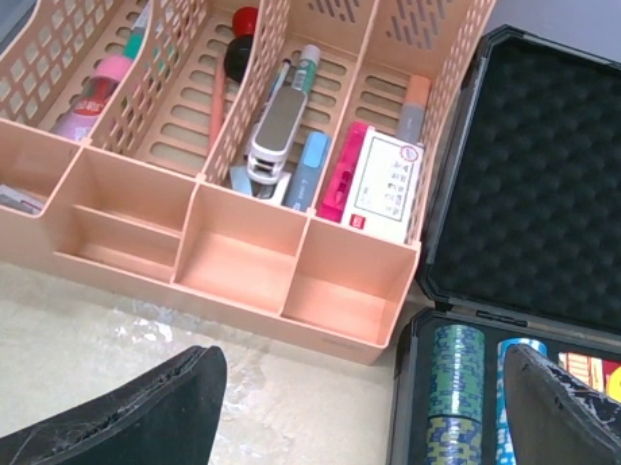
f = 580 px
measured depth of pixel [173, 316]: 0.46 m
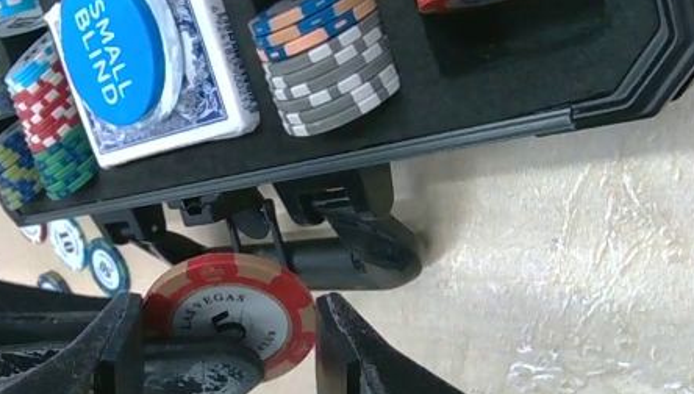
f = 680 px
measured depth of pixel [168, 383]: 0.15 m
